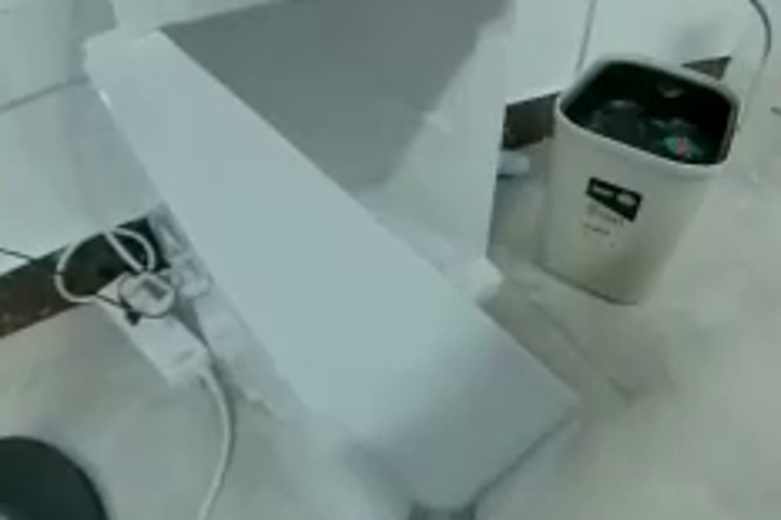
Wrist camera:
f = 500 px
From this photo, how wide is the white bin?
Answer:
16.4 centimetres
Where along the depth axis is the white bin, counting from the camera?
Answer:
52.2 centimetres
